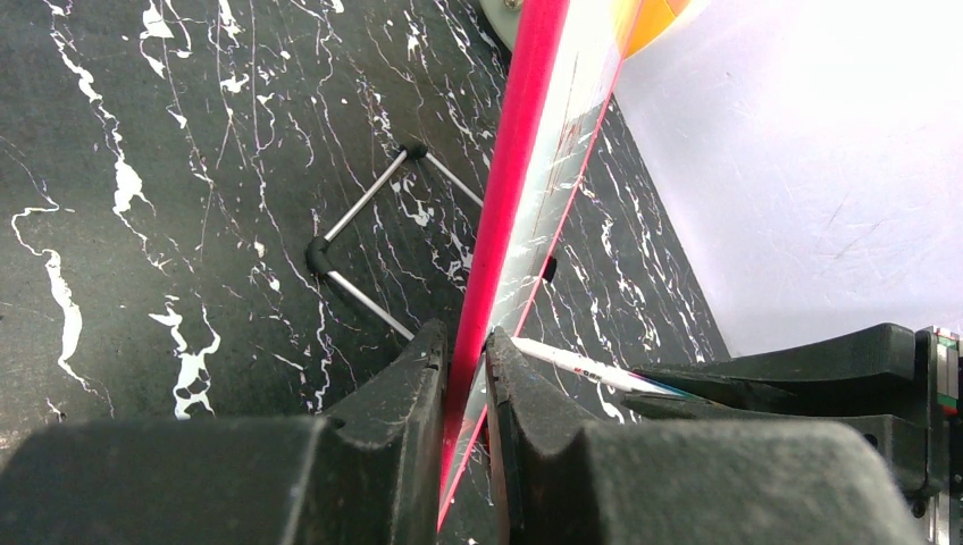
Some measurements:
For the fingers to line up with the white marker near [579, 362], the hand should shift 61 mm right.
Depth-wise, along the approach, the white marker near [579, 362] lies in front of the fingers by 53 mm.
